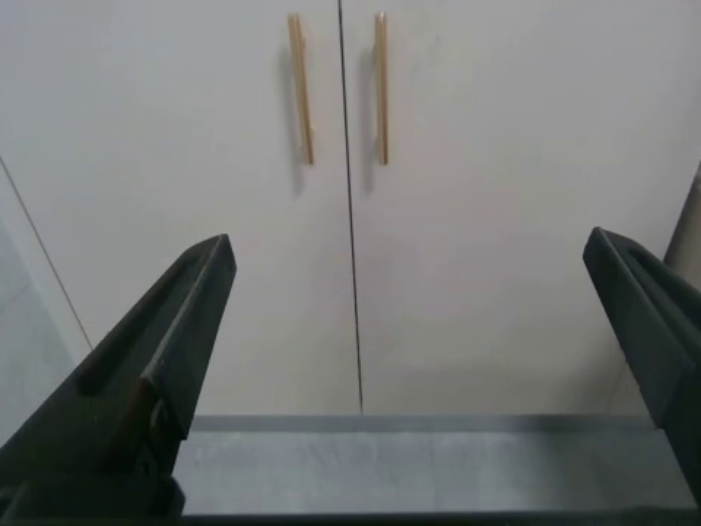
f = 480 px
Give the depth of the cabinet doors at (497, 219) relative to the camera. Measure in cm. 56.9
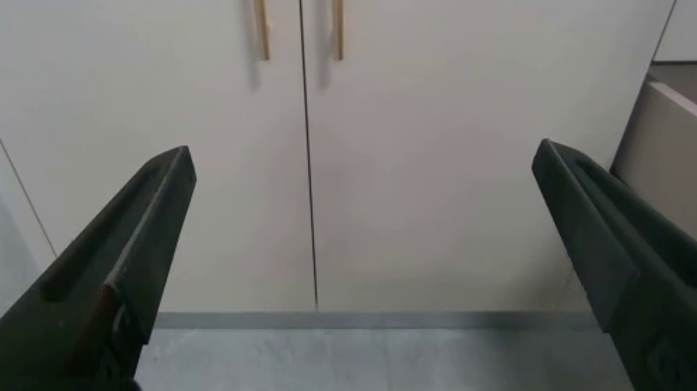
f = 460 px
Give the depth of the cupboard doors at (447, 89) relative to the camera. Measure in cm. 54.8
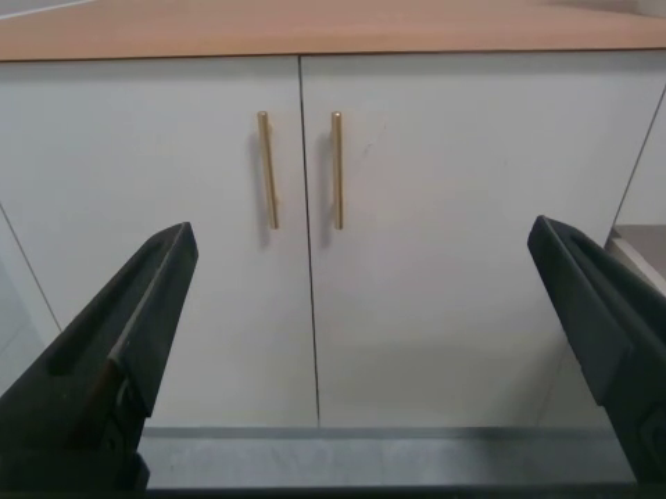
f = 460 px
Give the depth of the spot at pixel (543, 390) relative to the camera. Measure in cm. 77.8
